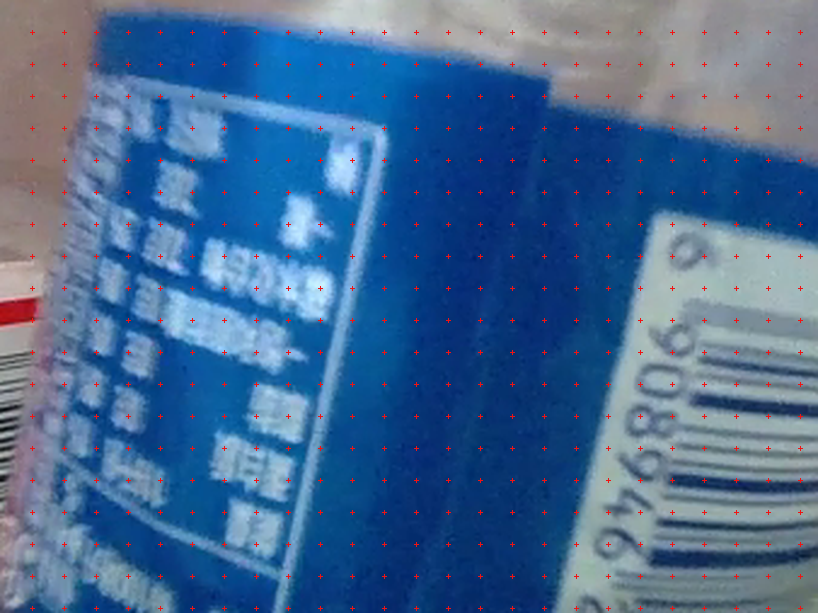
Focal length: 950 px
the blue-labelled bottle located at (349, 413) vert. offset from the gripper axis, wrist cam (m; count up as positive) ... 0.043
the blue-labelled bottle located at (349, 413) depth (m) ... 0.051
